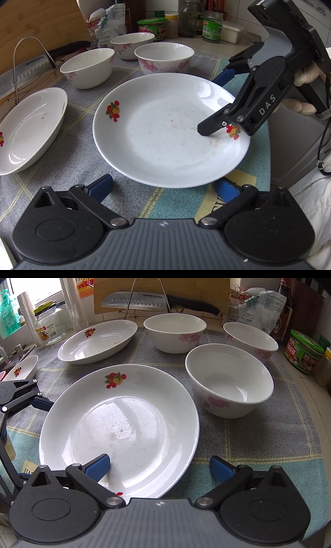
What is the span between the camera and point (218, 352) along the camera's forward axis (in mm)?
192

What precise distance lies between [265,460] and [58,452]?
247 millimetres

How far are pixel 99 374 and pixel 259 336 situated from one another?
1.031 feet

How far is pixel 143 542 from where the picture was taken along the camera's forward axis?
0.034m

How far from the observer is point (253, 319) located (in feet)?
0.902

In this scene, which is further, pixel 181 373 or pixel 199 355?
pixel 181 373

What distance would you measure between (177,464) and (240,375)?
6.21 inches

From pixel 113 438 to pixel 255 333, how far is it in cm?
33.2

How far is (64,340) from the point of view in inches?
14.35

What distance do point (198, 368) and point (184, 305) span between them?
0.224 m

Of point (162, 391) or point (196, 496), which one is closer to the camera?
point (196, 496)

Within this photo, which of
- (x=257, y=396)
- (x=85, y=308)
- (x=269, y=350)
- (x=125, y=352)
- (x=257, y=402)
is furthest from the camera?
(x=85, y=308)

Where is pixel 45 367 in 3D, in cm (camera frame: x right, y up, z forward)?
(-27.6, 12.8, 28.1)

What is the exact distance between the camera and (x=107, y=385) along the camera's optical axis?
20.6 cm

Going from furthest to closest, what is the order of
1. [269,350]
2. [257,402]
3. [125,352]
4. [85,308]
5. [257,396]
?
[85,308], [125,352], [269,350], [257,396], [257,402]

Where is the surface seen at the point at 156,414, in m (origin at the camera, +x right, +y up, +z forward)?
(-0.004, 0.007, 0.183)

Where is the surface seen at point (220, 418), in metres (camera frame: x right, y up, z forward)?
(0.075, 0.001, 0.182)

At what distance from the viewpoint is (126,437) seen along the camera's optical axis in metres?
0.171

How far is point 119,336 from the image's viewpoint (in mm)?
313

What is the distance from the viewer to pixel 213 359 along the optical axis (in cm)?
19.8

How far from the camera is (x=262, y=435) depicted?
16.5cm

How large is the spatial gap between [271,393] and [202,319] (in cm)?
37.7

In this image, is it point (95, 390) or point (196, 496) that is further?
point (95, 390)
